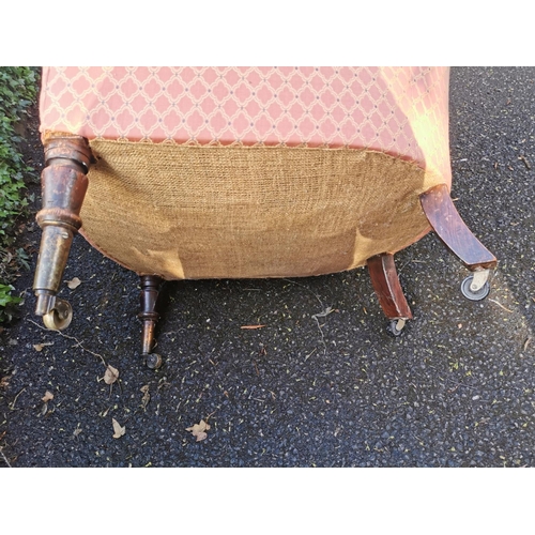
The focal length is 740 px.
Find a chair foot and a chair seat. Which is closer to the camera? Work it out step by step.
Chair foot: at (59, 222), depth: about 89.6 cm
Chair seat: at (253, 164), depth: about 99.3 cm
Compare the depths: 89.6 < 99.3
Closer to the camera: chair foot
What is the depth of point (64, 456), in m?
1.404
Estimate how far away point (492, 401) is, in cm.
145.8
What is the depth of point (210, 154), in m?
0.966
